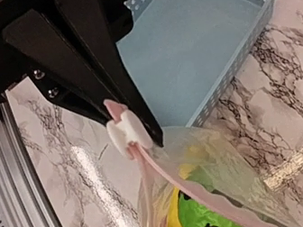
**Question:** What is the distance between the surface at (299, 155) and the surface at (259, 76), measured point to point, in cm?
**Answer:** Around 12.5 centimeters

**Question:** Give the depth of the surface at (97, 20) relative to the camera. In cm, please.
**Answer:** Around 12.6 centimeters

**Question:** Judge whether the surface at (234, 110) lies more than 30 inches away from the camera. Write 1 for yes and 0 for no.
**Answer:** 0

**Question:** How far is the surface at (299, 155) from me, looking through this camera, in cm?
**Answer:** Around 37.8 centimeters

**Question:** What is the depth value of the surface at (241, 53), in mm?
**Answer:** Around 384 millimeters

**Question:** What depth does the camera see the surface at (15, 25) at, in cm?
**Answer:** Around 11.9 centimeters

